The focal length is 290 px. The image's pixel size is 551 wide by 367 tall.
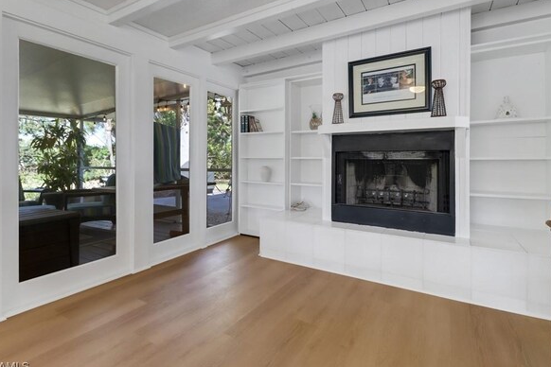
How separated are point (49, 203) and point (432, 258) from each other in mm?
3199

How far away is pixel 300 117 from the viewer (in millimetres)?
4096

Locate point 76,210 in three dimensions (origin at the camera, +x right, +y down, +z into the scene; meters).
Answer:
(-1.73, 0.23, 2.50)

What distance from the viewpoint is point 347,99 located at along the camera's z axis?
10.4ft

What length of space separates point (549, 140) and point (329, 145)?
1.92 m

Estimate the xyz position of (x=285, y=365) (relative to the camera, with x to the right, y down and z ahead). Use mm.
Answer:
(52, 998, 1634)

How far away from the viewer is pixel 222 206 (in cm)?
414

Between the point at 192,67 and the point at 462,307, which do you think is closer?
the point at 462,307

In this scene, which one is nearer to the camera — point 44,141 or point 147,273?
point 44,141

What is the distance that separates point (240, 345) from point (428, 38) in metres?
3.00

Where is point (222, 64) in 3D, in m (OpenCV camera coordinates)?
(-0.72, -1.60, 3.87)

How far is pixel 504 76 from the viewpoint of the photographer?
2875 millimetres

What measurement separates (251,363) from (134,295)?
1284 millimetres

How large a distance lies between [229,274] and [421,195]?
206cm

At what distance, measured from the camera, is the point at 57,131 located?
2335 millimetres

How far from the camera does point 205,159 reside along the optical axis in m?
3.73

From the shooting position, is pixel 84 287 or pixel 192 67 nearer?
pixel 84 287

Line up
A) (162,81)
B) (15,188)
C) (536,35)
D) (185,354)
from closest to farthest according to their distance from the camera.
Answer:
(185,354) < (15,188) < (536,35) < (162,81)

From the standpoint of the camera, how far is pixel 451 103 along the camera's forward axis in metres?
2.68

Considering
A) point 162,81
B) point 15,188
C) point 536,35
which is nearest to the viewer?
point 15,188

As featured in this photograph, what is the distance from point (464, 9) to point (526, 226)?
81.6 inches

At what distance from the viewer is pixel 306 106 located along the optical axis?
4071 mm

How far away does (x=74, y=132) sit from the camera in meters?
2.45
